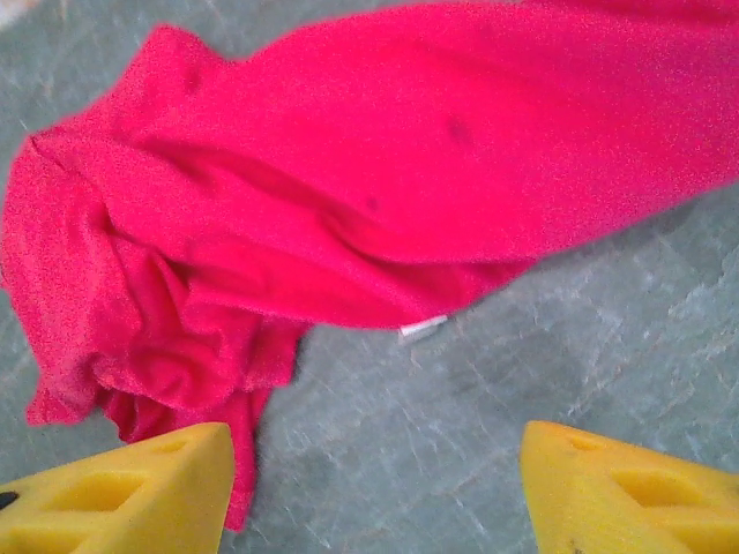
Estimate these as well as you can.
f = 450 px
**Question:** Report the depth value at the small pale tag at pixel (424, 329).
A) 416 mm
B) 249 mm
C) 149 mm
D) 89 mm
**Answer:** B

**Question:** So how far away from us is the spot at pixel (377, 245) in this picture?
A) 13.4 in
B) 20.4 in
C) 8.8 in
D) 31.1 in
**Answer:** C

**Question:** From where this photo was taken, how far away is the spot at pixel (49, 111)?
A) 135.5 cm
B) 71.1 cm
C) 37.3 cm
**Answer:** C

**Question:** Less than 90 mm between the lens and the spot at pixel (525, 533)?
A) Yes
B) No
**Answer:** B

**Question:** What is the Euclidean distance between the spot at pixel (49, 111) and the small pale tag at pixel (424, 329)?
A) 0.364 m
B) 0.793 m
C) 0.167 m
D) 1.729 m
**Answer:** A

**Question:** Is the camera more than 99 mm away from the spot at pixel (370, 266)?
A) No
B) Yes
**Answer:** B

